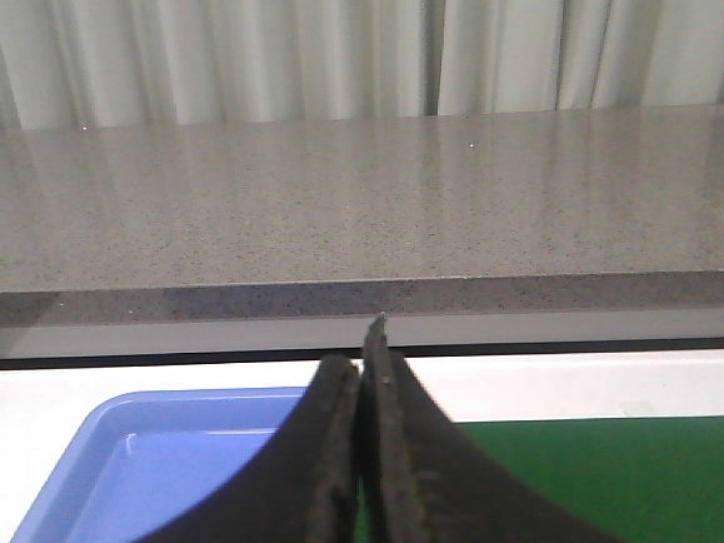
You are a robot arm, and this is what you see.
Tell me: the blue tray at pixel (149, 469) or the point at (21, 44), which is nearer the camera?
Closer: the blue tray at pixel (149, 469)
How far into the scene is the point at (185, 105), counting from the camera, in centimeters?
About 111.8 centimeters from the camera.
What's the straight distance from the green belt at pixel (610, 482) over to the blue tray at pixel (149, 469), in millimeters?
roughly 349 millimeters
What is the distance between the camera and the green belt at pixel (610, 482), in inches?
Somewhere near 15.8 inches.
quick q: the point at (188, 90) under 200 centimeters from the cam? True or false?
True.
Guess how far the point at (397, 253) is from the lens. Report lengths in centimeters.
Approximately 63.4 centimeters.
